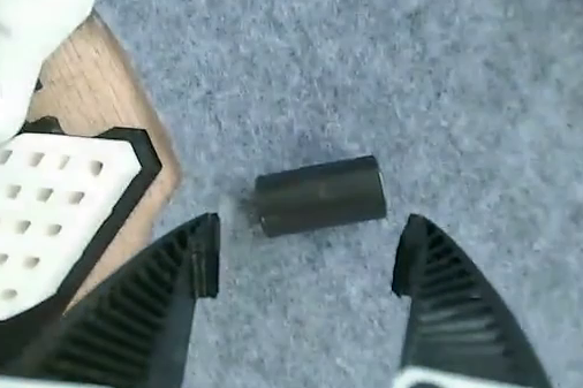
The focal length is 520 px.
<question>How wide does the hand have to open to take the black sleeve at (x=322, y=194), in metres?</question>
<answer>~0.017 m</answer>
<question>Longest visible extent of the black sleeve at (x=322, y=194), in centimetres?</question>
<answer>~3.4 cm</answer>
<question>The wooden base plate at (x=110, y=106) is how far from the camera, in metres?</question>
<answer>~0.161 m</answer>
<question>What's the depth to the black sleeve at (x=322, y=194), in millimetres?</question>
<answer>~138 mm</answer>
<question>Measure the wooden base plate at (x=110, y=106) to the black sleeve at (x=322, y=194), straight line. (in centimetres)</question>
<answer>~7.1 cm</answer>
